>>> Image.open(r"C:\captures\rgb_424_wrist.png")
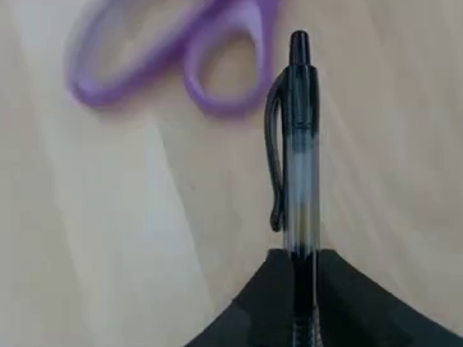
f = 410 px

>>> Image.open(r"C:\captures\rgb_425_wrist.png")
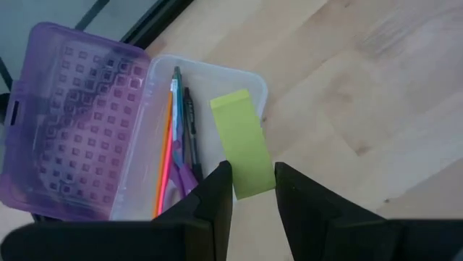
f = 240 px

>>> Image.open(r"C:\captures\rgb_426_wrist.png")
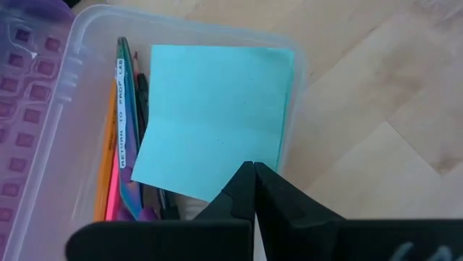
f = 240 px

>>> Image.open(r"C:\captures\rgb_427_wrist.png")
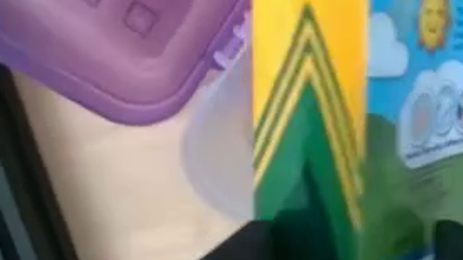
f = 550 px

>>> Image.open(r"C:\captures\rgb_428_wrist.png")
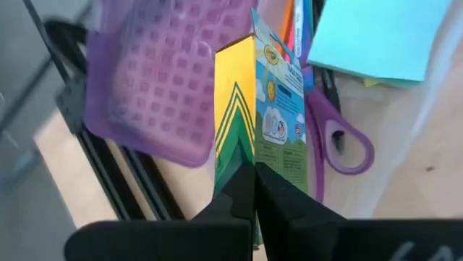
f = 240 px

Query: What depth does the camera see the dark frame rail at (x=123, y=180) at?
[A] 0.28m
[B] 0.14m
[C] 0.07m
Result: A
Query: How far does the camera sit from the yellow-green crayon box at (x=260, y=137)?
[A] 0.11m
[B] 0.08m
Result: A
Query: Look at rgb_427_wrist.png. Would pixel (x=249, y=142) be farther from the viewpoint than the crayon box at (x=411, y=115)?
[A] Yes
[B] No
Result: A
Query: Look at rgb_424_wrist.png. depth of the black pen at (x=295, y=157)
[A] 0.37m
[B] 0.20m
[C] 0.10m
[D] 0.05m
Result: C
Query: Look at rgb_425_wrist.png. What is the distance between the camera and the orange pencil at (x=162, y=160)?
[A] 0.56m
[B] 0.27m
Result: B
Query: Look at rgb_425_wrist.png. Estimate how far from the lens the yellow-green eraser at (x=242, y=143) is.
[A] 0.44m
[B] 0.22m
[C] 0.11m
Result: C
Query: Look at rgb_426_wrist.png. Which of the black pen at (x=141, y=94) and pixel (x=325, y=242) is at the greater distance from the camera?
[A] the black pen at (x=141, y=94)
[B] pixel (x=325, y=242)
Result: A
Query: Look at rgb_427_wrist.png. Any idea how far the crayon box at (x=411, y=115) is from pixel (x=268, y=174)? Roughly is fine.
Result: 0.03m.
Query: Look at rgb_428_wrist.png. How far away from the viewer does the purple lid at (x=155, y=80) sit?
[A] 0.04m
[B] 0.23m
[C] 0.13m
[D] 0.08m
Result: B
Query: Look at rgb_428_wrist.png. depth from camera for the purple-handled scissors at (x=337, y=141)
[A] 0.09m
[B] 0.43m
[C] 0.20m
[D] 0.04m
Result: C
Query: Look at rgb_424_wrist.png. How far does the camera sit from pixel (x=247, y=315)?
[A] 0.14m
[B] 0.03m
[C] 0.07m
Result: C
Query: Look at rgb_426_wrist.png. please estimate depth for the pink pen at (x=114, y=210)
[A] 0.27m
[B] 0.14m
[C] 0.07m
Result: B
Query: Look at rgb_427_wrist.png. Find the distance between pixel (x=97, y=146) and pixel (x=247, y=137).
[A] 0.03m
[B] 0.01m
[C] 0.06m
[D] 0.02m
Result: C
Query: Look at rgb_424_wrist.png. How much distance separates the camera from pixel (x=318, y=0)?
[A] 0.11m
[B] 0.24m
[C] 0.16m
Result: C
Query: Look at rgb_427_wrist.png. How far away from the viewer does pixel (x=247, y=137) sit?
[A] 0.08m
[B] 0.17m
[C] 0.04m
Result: B
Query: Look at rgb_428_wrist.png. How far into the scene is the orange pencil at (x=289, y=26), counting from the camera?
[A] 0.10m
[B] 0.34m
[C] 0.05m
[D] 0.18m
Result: D
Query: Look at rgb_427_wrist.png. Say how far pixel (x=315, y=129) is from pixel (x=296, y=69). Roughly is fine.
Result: 0.01m.
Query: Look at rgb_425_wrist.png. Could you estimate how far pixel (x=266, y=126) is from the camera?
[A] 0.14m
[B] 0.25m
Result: B
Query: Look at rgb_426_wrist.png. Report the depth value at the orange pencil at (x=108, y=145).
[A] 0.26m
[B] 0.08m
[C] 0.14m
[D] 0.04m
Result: C
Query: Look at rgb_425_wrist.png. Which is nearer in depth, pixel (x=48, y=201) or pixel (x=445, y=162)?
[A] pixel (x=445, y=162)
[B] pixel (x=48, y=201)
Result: A
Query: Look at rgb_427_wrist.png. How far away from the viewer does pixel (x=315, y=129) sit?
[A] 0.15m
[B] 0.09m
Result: B
